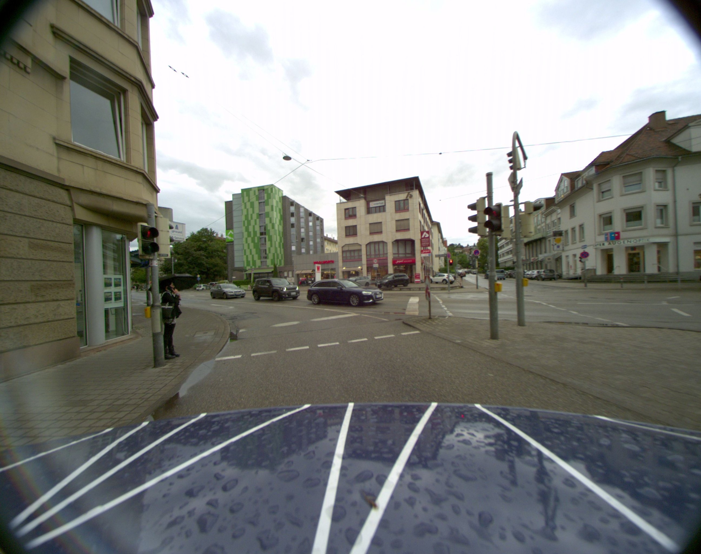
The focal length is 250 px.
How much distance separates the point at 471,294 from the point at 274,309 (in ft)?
49.1

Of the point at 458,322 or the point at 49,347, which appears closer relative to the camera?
the point at 49,347

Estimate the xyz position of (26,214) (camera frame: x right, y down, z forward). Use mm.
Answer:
(-5826, -1175, 4409)

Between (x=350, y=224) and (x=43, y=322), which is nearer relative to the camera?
(x=43, y=322)

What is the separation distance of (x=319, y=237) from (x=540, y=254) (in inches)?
2124

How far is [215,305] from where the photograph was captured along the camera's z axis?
17552 mm

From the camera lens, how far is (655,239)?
22.2 meters

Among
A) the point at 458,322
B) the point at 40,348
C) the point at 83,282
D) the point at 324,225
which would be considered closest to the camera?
the point at 40,348

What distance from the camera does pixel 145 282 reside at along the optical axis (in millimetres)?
4485

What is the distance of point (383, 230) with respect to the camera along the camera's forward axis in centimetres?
3909

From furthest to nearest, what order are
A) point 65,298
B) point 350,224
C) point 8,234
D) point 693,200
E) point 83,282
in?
point 350,224
point 693,200
point 83,282
point 65,298
point 8,234

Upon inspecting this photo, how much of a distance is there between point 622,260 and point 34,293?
37111mm

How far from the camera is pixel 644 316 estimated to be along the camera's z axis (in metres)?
7.83

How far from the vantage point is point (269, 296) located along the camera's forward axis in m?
17.5

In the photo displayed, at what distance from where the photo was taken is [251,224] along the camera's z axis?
5521 cm

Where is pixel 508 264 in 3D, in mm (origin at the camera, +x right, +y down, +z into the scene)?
(48804, -4897, 76793)

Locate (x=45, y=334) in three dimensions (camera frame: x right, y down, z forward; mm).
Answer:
(-5775, 1025, 4634)

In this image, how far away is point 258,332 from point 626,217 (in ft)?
111

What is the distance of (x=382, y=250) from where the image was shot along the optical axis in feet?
130

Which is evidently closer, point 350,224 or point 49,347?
point 49,347

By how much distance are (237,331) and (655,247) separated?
34595 millimetres

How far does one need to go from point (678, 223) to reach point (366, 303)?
31.2m

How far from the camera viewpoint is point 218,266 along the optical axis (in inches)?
3087
